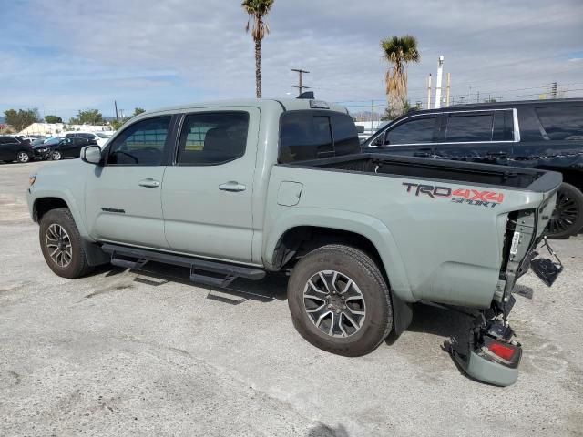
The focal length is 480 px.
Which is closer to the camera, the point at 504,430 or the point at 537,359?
the point at 504,430

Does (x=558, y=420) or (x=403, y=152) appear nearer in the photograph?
(x=558, y=420)

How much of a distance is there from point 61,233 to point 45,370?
2.24 metres

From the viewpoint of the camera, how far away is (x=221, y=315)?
434 cm

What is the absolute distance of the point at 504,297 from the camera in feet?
9.90

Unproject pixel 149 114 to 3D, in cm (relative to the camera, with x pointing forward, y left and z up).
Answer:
(459, 136, 100)

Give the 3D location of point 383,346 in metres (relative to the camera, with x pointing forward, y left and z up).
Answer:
(3.73, -0.71, -1.00)

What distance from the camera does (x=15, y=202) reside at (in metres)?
11.5

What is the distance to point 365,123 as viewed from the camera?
25812mm

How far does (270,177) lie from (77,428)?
2098 millimetres

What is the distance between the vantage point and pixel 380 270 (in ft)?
11.5

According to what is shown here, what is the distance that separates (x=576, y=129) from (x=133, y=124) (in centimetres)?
567

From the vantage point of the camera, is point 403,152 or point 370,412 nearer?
point 370,412

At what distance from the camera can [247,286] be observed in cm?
501

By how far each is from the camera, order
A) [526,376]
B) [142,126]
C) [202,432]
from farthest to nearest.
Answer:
[142,126], [526,376], [202,432]

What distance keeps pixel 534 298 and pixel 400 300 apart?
214 cm

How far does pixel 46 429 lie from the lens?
2.74 m

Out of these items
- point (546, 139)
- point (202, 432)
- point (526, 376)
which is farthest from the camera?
point (546, 139)

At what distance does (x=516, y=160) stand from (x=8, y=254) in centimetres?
717

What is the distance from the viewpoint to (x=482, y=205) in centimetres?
284

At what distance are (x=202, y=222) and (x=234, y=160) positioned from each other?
0.62 metres

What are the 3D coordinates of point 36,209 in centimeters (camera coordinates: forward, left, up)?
(553, 294, 10)

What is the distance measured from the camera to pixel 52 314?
14.5ft
